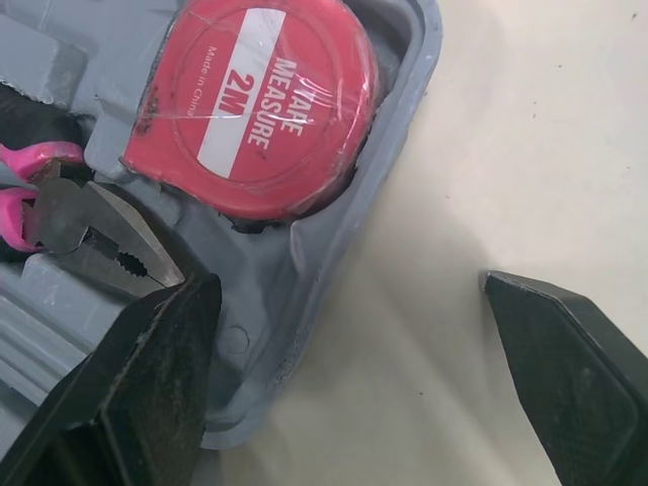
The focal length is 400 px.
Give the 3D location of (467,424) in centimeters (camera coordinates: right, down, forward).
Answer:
(3.8, 4.8, 10.9)

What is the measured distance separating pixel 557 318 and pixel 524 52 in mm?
76

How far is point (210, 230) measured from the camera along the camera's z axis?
11.1 centimetres

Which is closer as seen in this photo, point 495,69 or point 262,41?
point 262,41

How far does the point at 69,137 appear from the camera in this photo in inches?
4.47

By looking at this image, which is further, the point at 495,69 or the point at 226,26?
the point at 495,69

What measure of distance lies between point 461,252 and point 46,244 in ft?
0.37

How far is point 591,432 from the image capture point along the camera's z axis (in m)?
0.06

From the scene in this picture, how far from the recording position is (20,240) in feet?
0.36

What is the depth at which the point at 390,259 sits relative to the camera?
11.2 cm

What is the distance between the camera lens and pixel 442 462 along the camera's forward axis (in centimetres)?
11.0

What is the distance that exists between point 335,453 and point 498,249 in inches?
2.88

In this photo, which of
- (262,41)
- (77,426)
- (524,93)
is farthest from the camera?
(524,93)

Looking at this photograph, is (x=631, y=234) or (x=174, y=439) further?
(x=631, y=234)

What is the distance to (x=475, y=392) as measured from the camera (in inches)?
4.27

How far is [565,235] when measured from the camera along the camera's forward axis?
10.5 cm

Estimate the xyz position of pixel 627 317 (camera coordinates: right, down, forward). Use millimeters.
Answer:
(75, 18, 100)

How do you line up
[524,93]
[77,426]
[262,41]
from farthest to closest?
[524,93] → [262,41] → [77,426]

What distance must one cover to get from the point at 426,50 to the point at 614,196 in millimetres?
62

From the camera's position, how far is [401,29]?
3.57 inches

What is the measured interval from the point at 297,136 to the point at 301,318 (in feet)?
0.14

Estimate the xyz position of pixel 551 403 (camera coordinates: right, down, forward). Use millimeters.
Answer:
(41, 29, 74)
